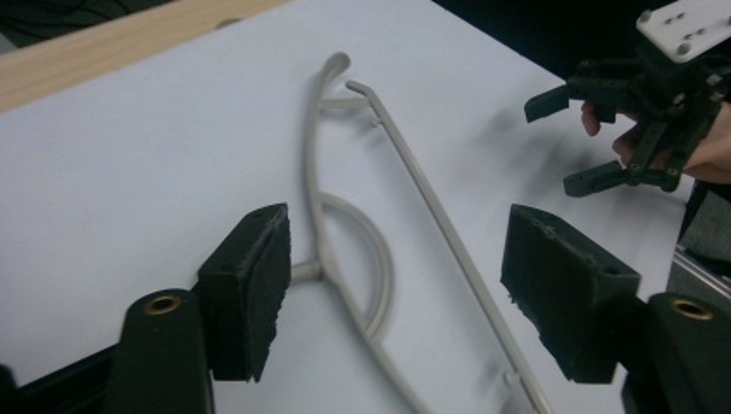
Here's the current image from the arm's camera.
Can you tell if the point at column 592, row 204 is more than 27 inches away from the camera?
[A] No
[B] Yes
[A]
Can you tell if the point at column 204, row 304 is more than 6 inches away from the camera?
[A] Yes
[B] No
[B]
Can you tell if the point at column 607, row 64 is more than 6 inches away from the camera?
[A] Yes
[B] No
[A]
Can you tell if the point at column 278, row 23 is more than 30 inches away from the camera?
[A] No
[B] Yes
[A]
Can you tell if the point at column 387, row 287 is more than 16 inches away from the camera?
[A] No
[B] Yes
[A]
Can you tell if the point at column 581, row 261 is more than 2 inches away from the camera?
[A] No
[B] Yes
[B]
